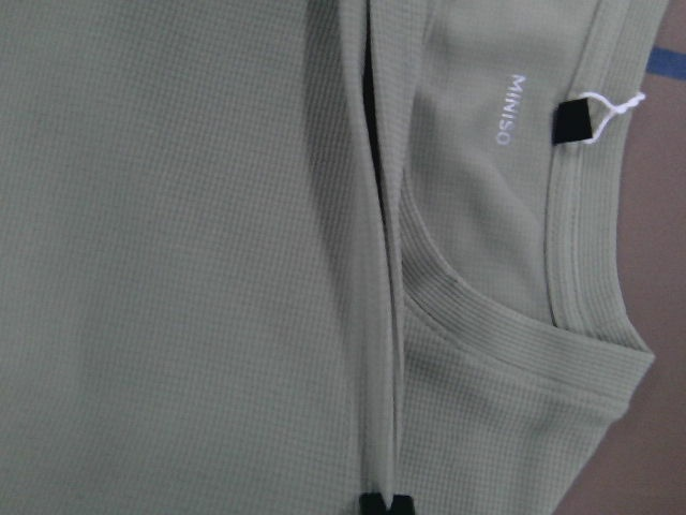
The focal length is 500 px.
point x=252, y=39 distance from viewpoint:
0.17 m
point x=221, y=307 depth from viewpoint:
0.17 m
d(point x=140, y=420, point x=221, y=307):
0.05 m
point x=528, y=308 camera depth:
0.18 m
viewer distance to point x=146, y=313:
0.17 m
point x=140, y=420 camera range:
0.17 m
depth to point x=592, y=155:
0.18 m
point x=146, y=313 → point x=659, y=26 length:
0.21 m
